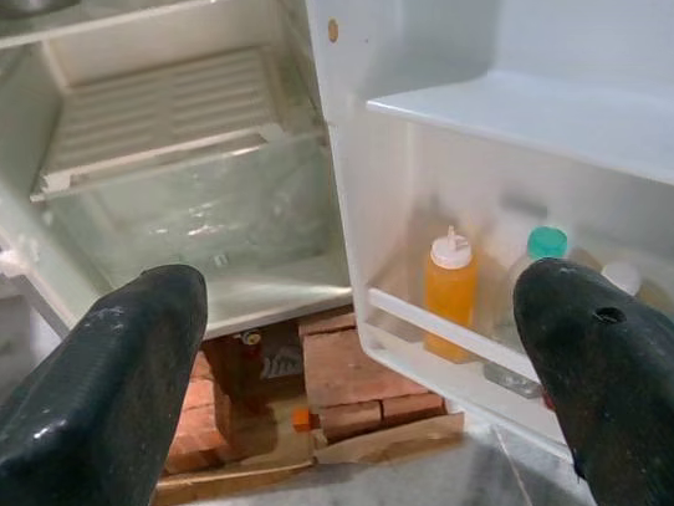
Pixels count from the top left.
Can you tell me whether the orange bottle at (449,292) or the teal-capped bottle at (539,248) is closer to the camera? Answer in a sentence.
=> In the depth comparison of the orange bottle at (449,292) and the teal-capped bottle at (539,248), the closer one is the teal-capped bottle.
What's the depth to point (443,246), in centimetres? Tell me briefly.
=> Point (443,246) is at a depth of 49.3 centimeters.
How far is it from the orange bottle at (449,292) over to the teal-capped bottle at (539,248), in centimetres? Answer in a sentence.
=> Measured in 3D, the distance from the orange bottle at (449,292) to the teal-capped bottle at (539,248) is 11.1 centimeters.
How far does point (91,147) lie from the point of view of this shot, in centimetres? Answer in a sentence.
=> In this image, the depth of point (91,147) is roughly 67.8 centimeters.
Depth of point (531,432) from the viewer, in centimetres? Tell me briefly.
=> The camera is separated from point (531,432) by 51.1 centimeters.
